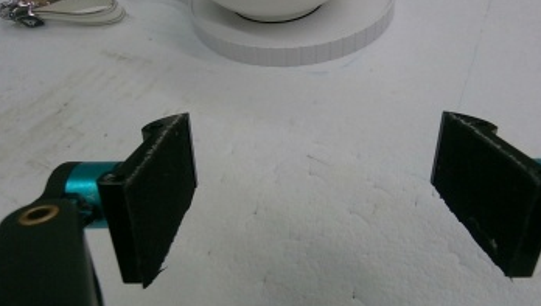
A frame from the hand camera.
Which is closest to the camera between the point at <355, 31> and the point at <462, 191>? Reply in plain English.
Answer: The point at <462, 191> is in front.
Let me know the depth of the point at <359, 283>. Reply in plain English.
Answer: Close to 13.3 centimeters.
Could you tell me how far apart the point at <150, 139> and the point at <355, 31> really are? Reply in plain English.
Answer: Around 18.1 centimeters.
Of the point at <150, 139> and the point at <196, 53>, which has the smaller depth? Reply in plain English.
Answer: It's the point at <150, 139>.
What's the z-distance of the point at <478, 275> from the camera? Reply in plain English.
Answer: The camera is 12.9 centimeters from the point at <478, 275>.
is the point at <178, 213> closer than 8 centimeters to the camera
Write 1 for yes and 0 for no.
Answer: 0
